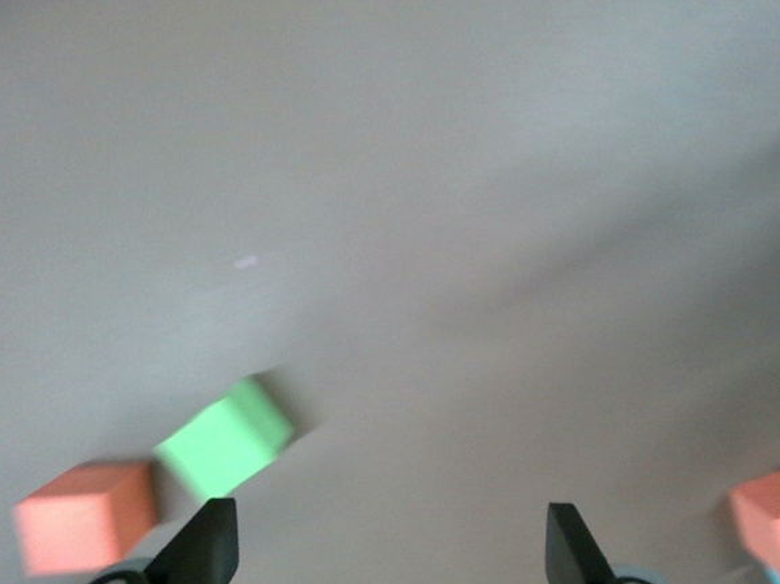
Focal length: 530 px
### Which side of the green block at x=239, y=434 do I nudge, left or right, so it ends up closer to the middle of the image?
Left.

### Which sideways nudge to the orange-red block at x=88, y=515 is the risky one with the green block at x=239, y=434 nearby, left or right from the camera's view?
Right.

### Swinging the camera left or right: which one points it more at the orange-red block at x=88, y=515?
Left.

